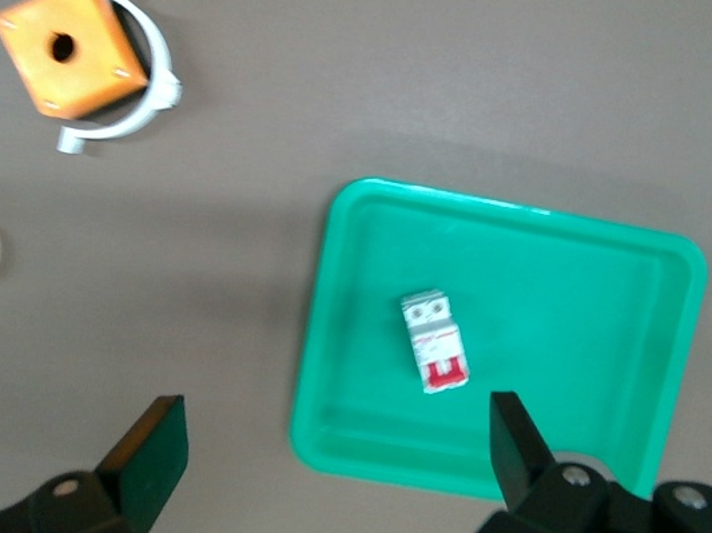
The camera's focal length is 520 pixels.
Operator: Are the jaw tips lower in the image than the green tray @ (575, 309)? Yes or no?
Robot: yes
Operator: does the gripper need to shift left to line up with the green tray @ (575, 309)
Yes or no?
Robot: no
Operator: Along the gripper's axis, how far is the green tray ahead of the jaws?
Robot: 29.8 cm
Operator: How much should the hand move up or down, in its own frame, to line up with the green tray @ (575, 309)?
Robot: down: 6.2 cm
